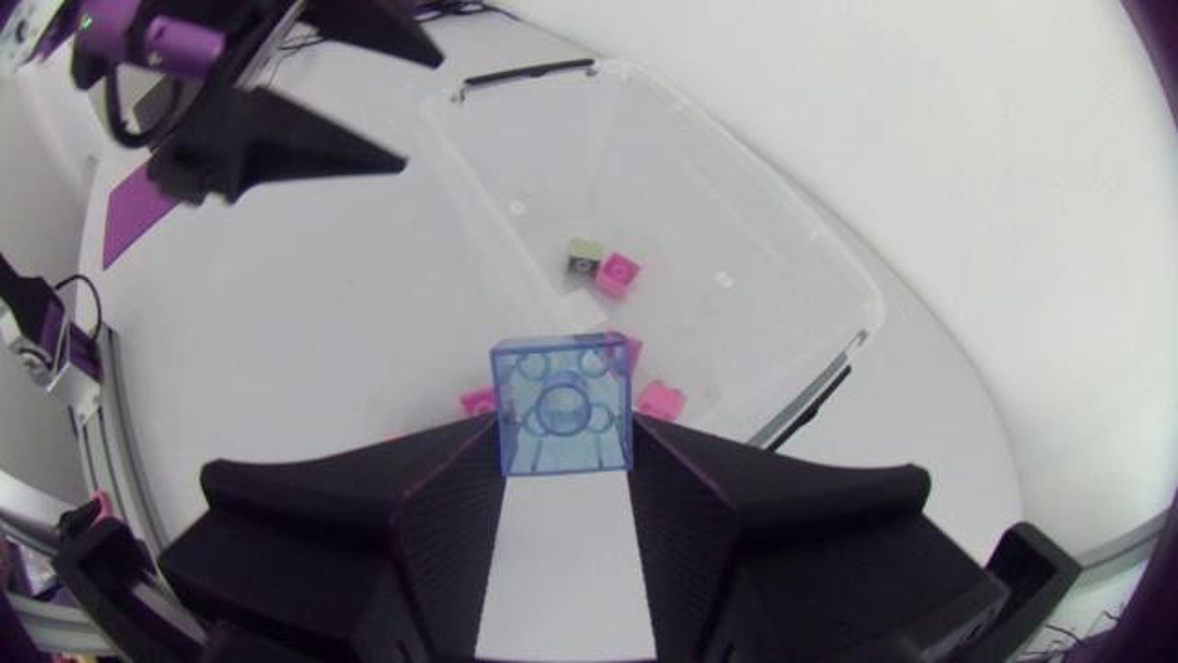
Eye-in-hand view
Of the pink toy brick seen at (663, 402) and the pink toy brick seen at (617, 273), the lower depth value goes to the pink toy brick seen at (663, 402).
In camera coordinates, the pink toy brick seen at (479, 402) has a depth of 303 millimetres.
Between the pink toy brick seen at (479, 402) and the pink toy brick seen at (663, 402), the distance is 138 millimetres.
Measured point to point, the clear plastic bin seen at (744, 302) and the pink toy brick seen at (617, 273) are 125 millimetres apart.
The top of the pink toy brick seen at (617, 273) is 25 millimetres above the table.
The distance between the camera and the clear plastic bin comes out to 295 millimetres.
